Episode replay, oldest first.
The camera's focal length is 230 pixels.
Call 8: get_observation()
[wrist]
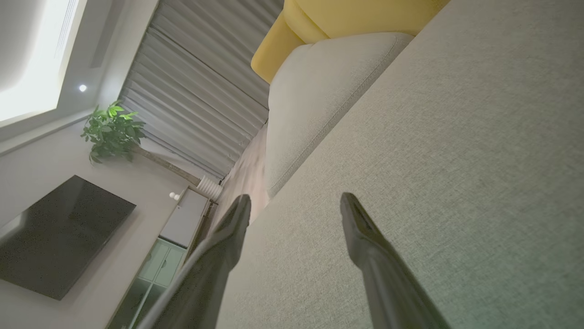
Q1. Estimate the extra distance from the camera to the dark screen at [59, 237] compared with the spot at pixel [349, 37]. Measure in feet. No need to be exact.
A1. 4

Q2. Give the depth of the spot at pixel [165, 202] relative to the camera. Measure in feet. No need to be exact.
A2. 10

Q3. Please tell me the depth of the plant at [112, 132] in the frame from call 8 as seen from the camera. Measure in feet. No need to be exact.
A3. 9

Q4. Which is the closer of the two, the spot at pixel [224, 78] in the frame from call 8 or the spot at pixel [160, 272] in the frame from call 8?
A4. spot at pixel [160, 272] in the frame from call 8

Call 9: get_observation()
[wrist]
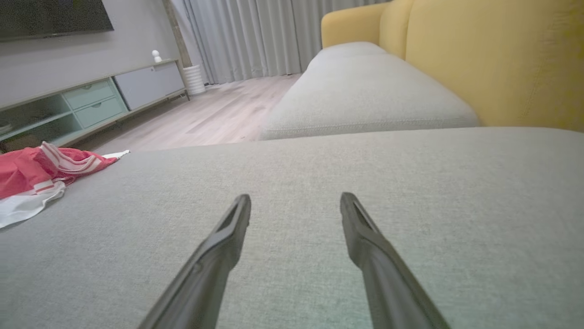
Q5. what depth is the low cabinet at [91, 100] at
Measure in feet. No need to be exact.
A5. 6

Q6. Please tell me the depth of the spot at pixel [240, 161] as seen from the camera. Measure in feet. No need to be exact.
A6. 1

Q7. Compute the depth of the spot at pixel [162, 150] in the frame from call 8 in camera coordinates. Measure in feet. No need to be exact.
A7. 12

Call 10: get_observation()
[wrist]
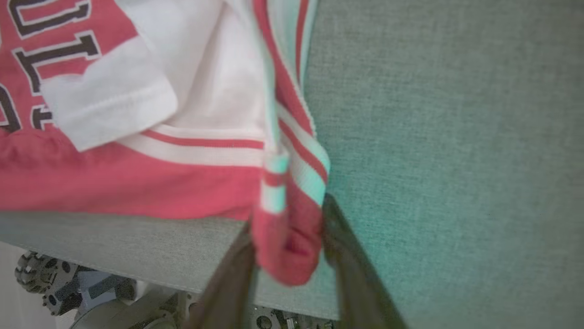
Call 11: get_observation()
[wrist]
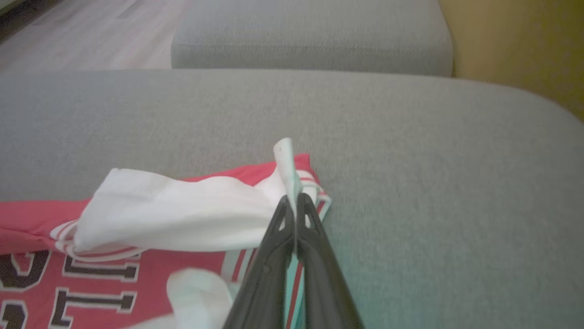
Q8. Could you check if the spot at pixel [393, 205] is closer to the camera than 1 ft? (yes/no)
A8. yes

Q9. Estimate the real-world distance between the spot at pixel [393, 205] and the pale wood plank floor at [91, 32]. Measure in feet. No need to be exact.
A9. 6

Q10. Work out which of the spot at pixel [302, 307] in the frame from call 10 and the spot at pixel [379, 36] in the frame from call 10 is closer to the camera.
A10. spot at pixel [379, 36] in the frame from call 10

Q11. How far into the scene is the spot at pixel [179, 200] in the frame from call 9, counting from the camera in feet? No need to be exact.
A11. 1

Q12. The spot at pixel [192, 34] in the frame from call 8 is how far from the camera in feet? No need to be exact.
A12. 10

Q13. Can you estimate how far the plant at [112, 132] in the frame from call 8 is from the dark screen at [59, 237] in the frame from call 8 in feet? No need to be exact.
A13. 5

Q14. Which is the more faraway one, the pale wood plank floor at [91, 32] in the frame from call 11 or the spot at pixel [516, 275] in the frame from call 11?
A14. pale wood plank floor at [91, 32] in the frame from call 11

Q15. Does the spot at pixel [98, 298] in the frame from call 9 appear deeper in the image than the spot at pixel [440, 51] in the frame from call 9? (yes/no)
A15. no

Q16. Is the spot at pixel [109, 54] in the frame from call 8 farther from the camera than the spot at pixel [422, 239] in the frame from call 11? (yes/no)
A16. yes

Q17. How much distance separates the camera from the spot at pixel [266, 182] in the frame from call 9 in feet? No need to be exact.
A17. 1

